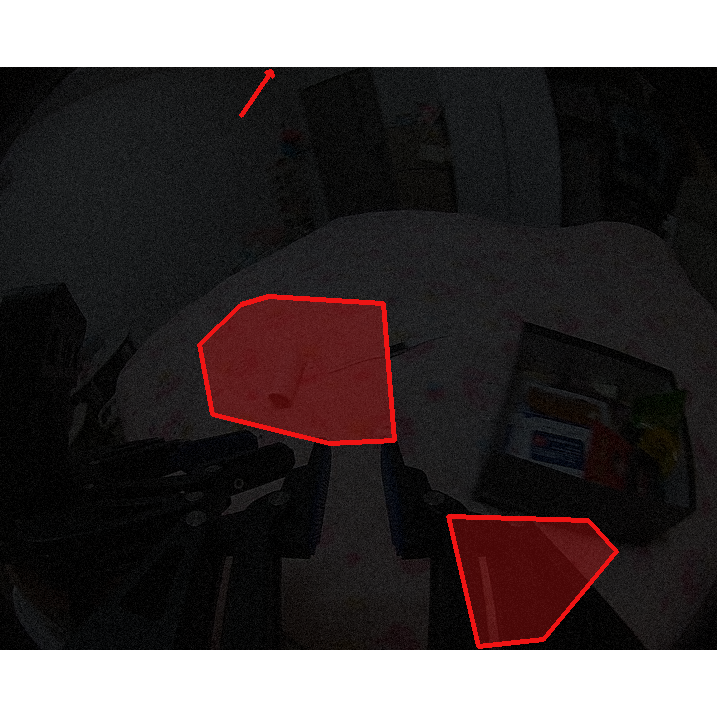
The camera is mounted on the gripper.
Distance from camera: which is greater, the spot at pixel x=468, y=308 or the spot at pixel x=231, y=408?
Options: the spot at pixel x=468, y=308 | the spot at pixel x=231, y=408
the spot at pixel x=468, y=308

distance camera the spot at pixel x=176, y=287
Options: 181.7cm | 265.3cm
181.7cm

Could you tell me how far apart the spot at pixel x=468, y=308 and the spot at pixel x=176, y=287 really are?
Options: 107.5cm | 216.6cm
216.6cm

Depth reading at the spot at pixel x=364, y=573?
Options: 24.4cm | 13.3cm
24.4cm

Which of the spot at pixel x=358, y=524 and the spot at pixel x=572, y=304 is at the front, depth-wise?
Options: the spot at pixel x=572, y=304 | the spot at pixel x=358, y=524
the spot at pixel x=358, y=524

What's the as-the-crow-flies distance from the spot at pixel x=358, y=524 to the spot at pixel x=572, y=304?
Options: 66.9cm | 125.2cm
66.9cm

